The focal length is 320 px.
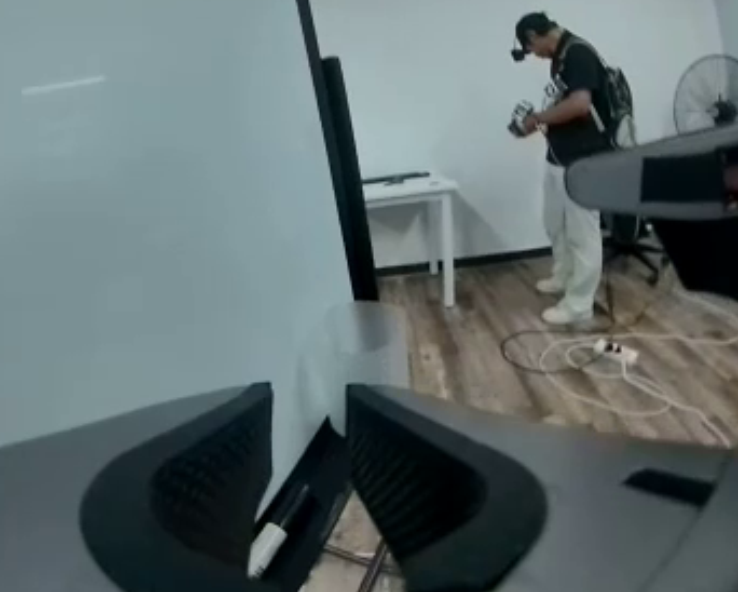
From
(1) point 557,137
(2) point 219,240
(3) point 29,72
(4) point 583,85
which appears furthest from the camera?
(1) point 557,137

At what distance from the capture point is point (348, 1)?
5.582 feet

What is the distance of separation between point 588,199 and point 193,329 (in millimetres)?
214

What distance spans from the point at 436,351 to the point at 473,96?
1735 millimetres

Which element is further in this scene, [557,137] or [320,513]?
[557,137]

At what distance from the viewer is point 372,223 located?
8.142 feet

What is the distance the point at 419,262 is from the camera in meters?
2.613

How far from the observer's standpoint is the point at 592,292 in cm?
166.1

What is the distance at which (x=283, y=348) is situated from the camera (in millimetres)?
232

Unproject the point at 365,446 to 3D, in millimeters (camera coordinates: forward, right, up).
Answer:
(108, 0, -50)

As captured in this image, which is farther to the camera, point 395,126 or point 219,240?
point 395,126

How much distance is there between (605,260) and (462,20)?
199.6 cm

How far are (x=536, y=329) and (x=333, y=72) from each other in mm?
1837

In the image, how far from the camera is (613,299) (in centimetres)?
185.8

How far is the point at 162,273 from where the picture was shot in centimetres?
13.3

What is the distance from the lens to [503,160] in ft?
7.285

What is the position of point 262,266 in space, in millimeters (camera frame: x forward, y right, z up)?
(204, -69, 18)
